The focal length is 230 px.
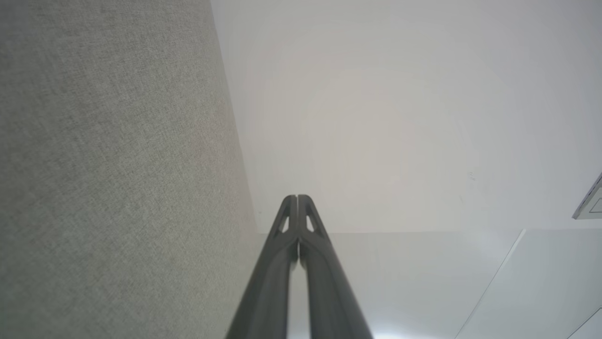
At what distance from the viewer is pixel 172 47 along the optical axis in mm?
222

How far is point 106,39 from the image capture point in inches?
5.88

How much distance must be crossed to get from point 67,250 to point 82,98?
0.09 m

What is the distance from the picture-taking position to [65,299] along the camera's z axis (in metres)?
0.12

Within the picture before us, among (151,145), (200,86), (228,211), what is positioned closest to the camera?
(151,145)

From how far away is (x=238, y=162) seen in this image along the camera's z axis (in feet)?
1.34

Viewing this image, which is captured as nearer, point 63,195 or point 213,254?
point 63,195

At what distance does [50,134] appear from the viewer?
11.6 centimetres

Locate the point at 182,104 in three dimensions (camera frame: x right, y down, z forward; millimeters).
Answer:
(-120, -57, 233)

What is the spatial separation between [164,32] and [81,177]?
0.498 feet

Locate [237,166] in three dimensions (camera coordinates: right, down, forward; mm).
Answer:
(-108, 10, 400)

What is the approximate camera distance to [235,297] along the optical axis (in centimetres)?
35.8

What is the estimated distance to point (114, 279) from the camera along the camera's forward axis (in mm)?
152

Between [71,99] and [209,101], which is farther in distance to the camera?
[209,101]

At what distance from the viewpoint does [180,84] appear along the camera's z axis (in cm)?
23.2

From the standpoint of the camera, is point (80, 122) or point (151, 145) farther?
point (151, 145)

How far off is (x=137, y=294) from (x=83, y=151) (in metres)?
0.11

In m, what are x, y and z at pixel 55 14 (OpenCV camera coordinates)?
(-0.134, -0.080, 0.117)

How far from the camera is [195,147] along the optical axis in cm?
25.5

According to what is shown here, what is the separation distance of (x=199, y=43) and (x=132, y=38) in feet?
0.39

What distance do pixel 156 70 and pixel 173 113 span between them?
1.55 inches

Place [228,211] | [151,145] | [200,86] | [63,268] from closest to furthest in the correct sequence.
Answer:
[63,268] < [151,145] < [200,86] < [228,211]

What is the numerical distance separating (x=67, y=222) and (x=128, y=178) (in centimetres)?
4.7
